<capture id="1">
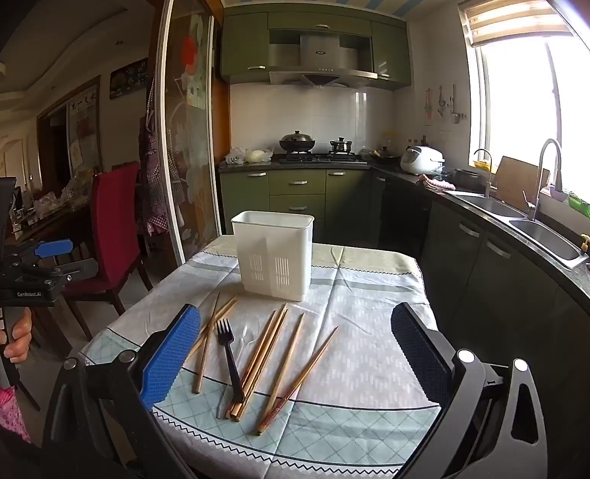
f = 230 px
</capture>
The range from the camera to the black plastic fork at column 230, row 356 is 0.314 m.
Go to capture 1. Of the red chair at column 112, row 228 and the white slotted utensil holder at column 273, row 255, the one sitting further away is the red chair.
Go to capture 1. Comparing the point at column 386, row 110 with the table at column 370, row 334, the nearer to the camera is the table at column 370, row 334.
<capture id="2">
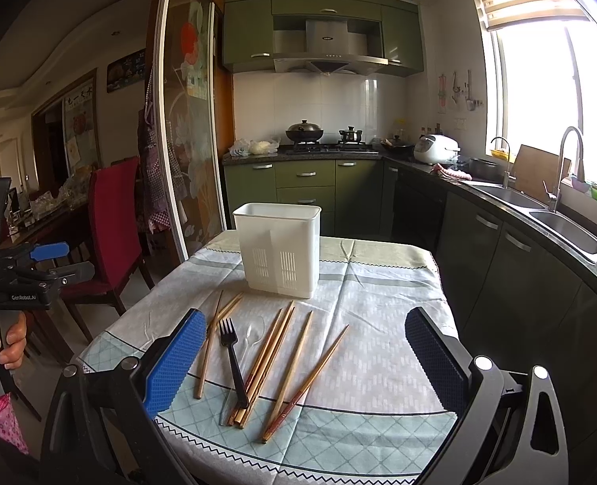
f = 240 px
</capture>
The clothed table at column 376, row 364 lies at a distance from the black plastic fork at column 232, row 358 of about 0.204 m.
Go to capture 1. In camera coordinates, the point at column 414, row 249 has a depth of 1.265 m.
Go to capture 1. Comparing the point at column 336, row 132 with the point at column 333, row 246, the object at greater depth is the point at column 336, row 132.
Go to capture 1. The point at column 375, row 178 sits 1.778 m from the camera.
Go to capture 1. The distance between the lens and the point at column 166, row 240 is 1.456 m.
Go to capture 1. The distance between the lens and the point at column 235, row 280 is 0.515 m.
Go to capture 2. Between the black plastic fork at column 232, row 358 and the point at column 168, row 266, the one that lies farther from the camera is the point at column 168, row 266.
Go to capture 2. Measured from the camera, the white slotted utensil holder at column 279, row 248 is 0.404 m away.
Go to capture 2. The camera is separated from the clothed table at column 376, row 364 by 0.300 m.
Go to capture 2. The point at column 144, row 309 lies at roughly 0.409 m from the camera.
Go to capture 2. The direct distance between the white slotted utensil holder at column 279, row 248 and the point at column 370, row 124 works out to 2.260 m.
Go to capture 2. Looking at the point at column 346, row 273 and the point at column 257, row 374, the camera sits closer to the point at column 257, row 374.
